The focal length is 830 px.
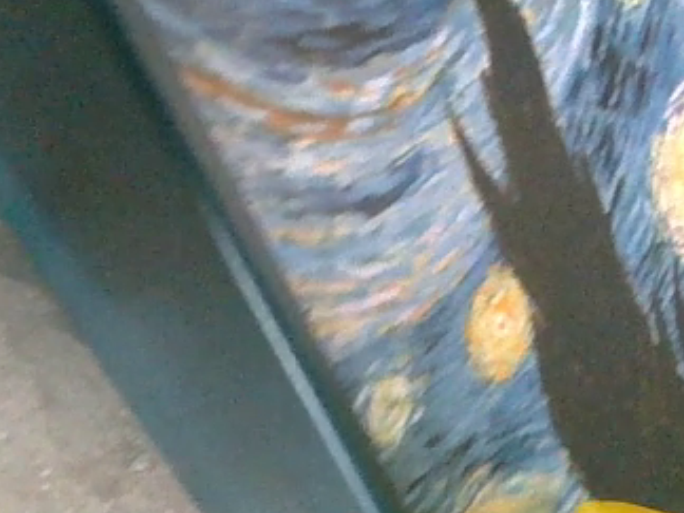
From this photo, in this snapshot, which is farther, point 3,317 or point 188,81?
point 3,317

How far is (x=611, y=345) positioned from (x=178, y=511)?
0.293 ft

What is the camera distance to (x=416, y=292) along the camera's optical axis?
0.077 metres

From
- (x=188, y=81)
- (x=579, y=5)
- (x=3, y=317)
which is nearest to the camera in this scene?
(x=188, y=81)

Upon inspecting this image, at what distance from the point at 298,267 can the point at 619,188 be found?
0.141ft

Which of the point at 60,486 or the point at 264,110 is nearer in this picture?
the point at 264,110

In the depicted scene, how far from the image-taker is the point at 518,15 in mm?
79

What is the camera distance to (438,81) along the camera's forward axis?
0.074 metres

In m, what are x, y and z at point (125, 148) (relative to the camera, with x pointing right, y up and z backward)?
(-0.019, 0.009, -0.070)

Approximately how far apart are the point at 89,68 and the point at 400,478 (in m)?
0.047

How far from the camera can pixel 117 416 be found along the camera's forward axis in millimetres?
140

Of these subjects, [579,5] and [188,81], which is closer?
[188,81]

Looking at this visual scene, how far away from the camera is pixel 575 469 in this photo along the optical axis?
0.097 meters

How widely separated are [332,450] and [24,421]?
0.073 meters

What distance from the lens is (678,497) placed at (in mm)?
114

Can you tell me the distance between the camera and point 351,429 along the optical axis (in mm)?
75

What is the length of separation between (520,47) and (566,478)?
4.8 centimetres

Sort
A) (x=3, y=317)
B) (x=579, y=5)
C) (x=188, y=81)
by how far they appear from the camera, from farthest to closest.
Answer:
(x=3, y=317)
(x=579, y=5)
(x=188, y=81)

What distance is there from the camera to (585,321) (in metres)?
0.094

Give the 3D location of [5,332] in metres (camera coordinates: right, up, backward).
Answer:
(-0.052, -0.012, -0.125)

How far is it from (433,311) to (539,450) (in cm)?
2.4

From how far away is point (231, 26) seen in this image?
0.204ft

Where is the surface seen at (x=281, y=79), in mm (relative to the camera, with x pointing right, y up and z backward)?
(-5, 14, -65)
